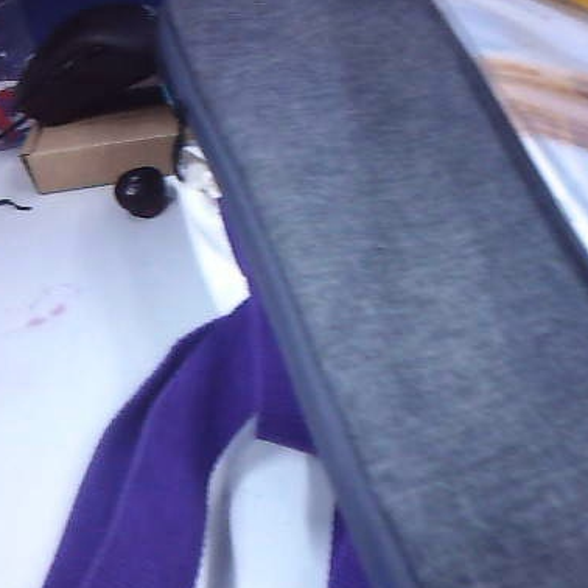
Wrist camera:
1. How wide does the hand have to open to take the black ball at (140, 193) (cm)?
approximately 2.6 cm
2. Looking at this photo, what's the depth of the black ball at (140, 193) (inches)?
approximately 16.2 in
